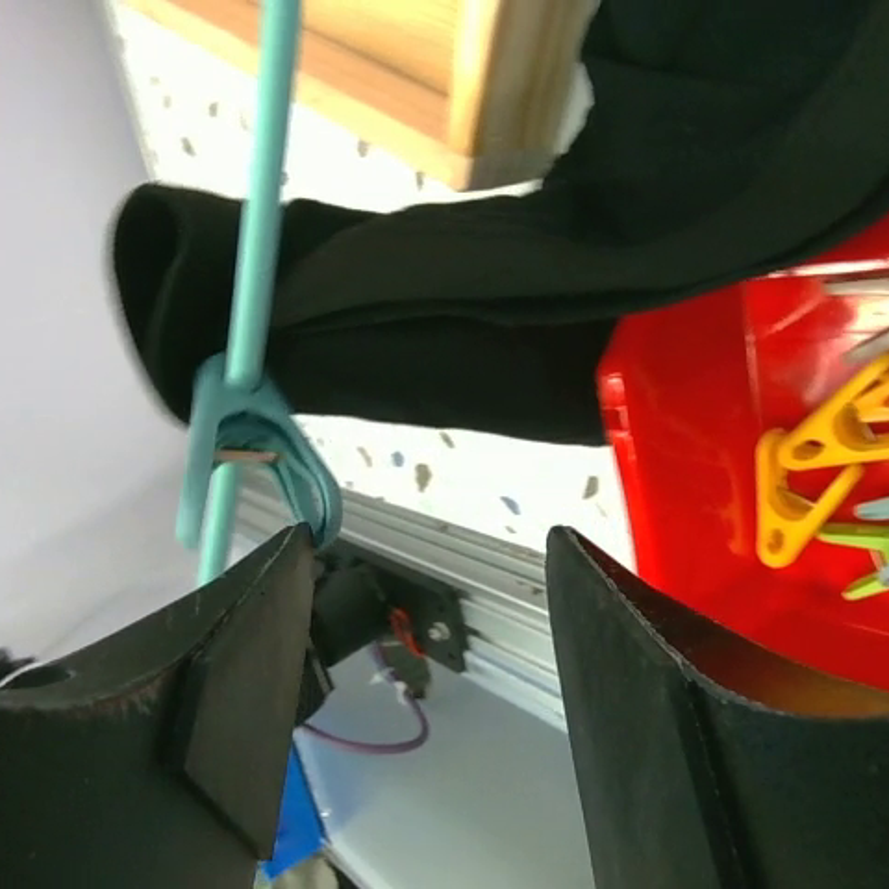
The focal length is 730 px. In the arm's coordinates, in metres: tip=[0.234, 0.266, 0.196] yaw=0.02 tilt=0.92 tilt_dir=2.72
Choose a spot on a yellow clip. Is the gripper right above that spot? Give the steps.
Yellow clip: at (793, 519)
Going straight down, the gripper lands at: (826, 339)
Error right in the image ≈ 0.009 m (measured parallel to the ground, though from here the point appears left of the landing spot)
Error up in the image ≈ -0.066 m
Image right, in the arm's axes = (cos(yaw), sin(yaw)) = (cos(0.02), sin(0.02)) = (1.000, 0.020)
Image up, in the arm's axes = (-sin(yaw), cos(yaw)) = (-0.020, 1.000)
Move = error right · image right + error up · image up = 0.009 · (1.000, 0.020) + (-0.066) · (-0.020, 1.000) = (0.010, -0.066) m
Target = tip + move = (0.234, 0.266) + (0.010, -0.066) = (0.244, 0.200) m
Distance to move = √(0.010² + (-0.066)²) = 0.067 m
Lined up (within 0.02 m)? 0.067 ≥ 0.02, so no
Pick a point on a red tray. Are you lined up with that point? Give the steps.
Red tray: at (736, 362)
Going straight down, the gripper lands at: (826, 339)
Error right in the image ≈ -0.027 m
Error up in the image ≈ -0.014 m
Image right, in the arm's axes = (cos(yaw), sin(yaw)) = (cos(0.02), sin(0.02)) = (1.000, 0.020)
Image up, in the arm's axes = (-sin(yaw), cos(yaw)) = (-0.020, 1.000)
Move = error right · image right + error up · image up = -0.027 · (1.000, 0.020) + (-0.014) · (-0.020, 1.000) = (-0.027, -0.015) m
Target = tip + move = (0.234, 0.266) + (-0.027, -0.015) = (0.207, 0.251) m
Distance to move = √((-0.027)² + (-0.015)²) = 0.031 m
Lined up (within 0.02 m)? 0.031 ≥ 0.02, so no
